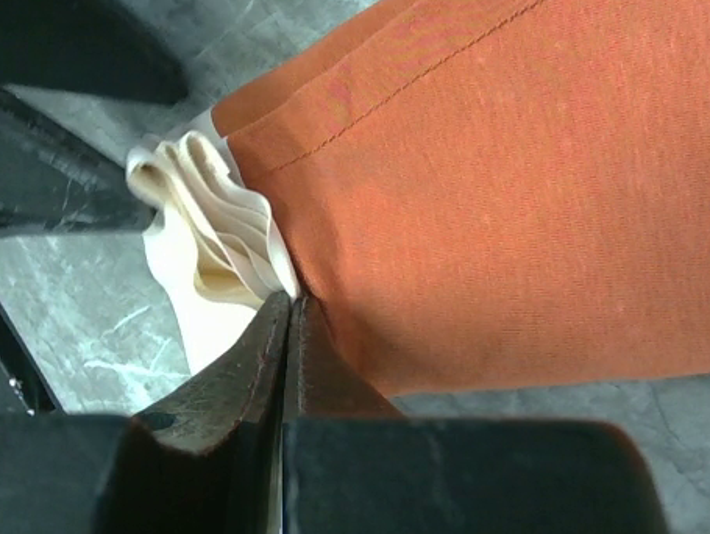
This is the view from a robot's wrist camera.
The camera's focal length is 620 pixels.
In this photo, of the spot at pixel (567,139) and the spot at pixel (429,348), the more distant one is the spot at pixel (429,348).
In this photo, of the spot at pixel (311,297) and the spot at pixel (284,330), the more distant one is the spot at pixel (311,297).
In this photo, of the spot at pixel (599,267) and the spot at pixel (273,103), the more distant one is the spot at pixel (273,103).
